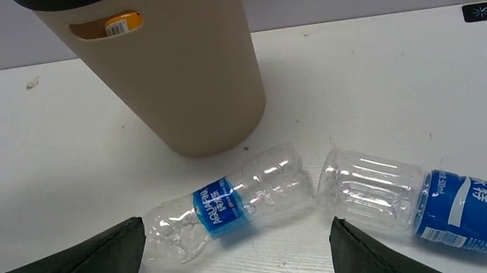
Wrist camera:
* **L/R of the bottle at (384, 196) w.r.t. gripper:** right
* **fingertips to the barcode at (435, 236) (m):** 0.229
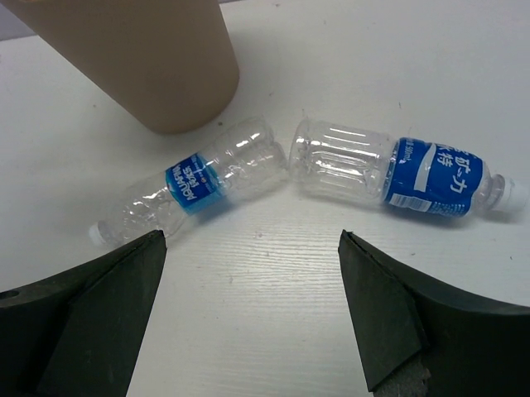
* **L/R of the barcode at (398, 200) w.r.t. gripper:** right
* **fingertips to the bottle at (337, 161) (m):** 0.193
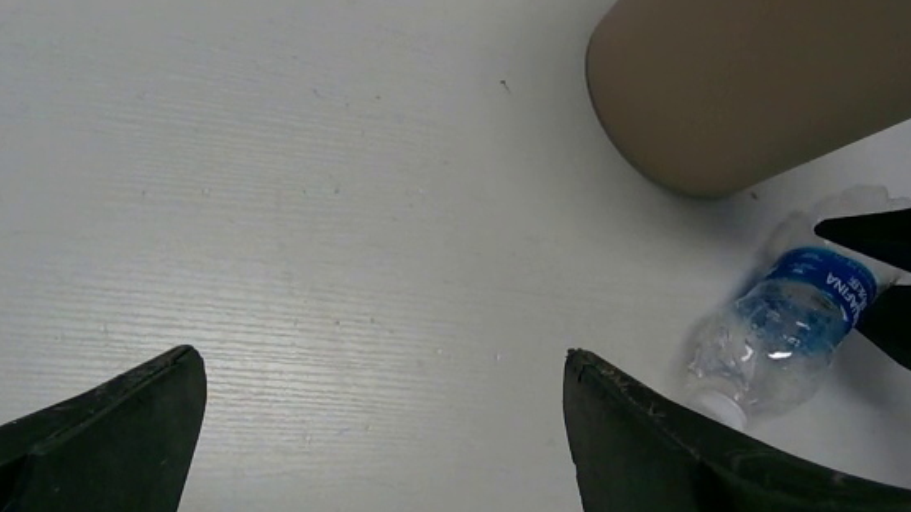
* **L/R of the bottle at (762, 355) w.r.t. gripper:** right
